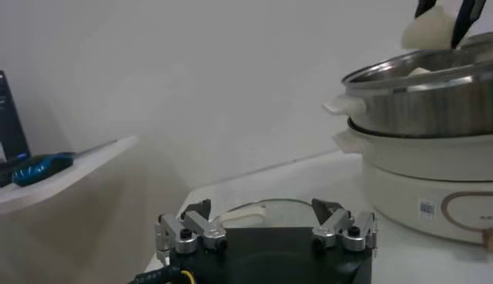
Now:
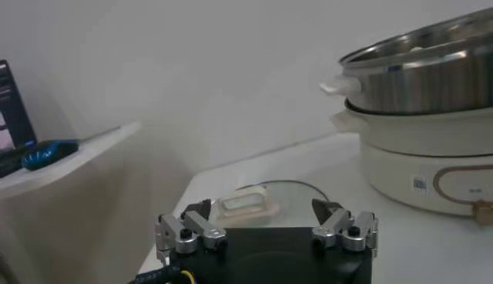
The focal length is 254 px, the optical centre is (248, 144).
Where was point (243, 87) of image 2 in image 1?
[243, 103]
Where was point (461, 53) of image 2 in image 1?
[467, 78]
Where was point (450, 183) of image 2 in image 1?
[459, 208]
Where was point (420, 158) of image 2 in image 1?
[427, 182]
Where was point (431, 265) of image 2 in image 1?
out of view
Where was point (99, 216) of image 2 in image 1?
[92, 231]
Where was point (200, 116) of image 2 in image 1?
[199, 130]
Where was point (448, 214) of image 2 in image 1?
[457, 241]
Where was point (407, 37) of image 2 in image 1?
[410, 57]
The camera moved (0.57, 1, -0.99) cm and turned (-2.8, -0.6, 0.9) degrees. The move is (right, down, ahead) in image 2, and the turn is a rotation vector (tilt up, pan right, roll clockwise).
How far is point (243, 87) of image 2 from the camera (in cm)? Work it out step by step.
Same point in image 1: (243, 103)
Lens distortion: small
With the camera's turn undone = (243, 103) rotated by (2.8, 0.6, -0.9) degrees = (245, 90)
Shift in y = 90 − 87 = 3 px, too small to triangulate
Depth ≈ 69.3 cm
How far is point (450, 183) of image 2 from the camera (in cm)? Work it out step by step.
Same point in image 1: (459, 208)
Lens distortion: small
With the camera's turn undone = (459, 208) rotated by (2.8, 0.6, -0.9) degrees = (462, 192)
Shift in x = 462 − 450 = 12 px
Pixels from centre = 462 − 248 = 214 px
Depth = (focal length × move right − pixels from centre × move ahead) / shift = (254 × 0.57 − 214 × (-0.99)) / 12 = (144.78 − (-211.86)) / 12 = 356.64 / 12 = 29.7 cm
